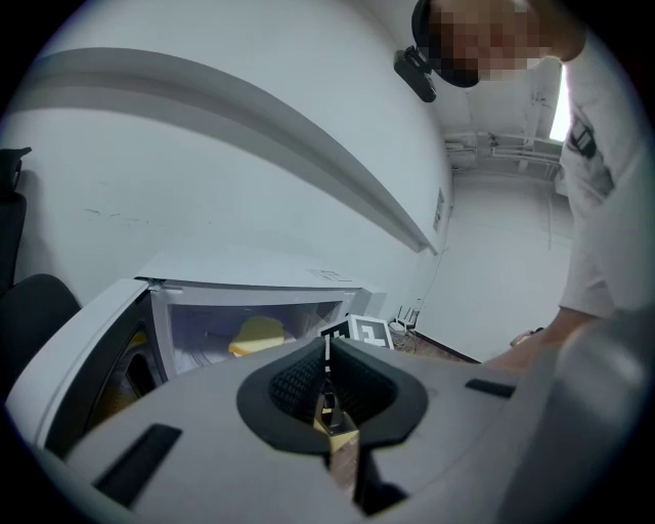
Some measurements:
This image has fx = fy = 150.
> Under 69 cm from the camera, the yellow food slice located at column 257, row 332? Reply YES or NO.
YES
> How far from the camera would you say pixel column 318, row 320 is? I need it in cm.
35.1
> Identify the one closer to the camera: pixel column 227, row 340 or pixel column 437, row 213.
pixel column 227, row 340
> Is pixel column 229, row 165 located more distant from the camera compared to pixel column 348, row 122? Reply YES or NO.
NO
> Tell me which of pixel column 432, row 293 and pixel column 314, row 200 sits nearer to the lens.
pixel column 314, row 200
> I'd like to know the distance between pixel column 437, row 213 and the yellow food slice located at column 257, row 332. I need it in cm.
231.2
